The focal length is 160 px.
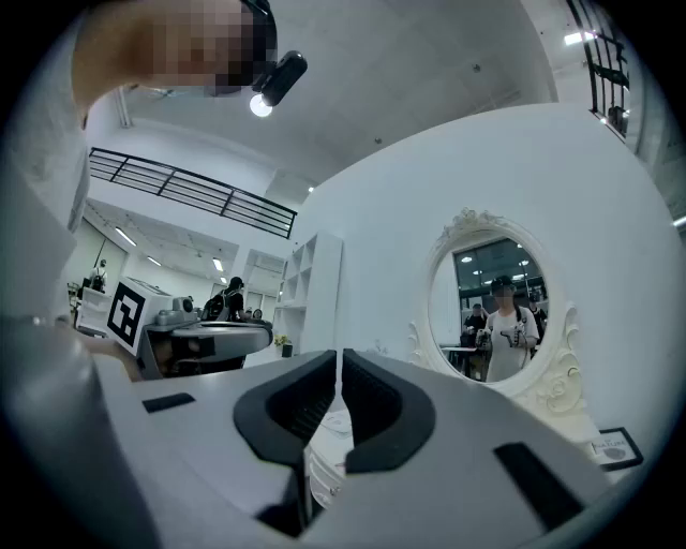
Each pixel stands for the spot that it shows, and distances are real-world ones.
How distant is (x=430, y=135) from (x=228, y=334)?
4.710 feet

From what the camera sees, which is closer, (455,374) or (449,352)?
(455,374)

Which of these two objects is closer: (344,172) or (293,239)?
(344,172)

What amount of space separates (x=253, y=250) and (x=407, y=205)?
2934 mm

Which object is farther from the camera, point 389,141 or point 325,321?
point 389,141

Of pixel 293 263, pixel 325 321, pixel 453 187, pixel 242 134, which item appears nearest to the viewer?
pixel 453 187

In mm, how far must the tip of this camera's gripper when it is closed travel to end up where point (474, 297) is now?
670

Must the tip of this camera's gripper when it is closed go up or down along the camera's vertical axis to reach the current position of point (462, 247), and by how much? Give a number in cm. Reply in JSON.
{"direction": "up", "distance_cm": 15.7}

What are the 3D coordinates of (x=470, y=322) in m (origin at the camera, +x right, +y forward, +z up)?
(0.480, 0.522, -0.196)

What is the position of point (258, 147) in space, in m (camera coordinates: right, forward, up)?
(-2.324, 3.421, 3.330)

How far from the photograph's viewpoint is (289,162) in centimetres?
396.1

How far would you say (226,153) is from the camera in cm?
320.7

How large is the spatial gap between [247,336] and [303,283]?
1239 mm

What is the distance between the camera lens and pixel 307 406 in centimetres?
6.8

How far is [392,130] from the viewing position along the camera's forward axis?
3.13 m

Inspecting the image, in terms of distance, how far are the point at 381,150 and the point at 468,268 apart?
55.57 inches

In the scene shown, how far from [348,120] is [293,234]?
3.08 metres

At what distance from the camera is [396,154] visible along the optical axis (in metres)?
1.14

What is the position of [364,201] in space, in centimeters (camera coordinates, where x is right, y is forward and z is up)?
(16.7, 132.8, 60.7)

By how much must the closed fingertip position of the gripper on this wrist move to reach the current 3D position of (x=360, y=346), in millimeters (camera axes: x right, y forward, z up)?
(97, 805, -396)

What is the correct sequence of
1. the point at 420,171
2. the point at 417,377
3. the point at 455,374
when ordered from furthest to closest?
the point at 420,171
the point at 455,374
the point at 417,377

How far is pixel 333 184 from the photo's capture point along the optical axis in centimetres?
213.9

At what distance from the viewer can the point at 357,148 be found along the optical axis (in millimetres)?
3703

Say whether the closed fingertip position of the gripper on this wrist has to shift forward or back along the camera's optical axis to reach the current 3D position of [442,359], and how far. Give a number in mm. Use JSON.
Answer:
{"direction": "forward", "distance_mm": 423}

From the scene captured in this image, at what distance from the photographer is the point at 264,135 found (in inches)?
126.06

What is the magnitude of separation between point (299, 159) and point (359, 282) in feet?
14.78

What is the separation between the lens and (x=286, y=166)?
13.379ft
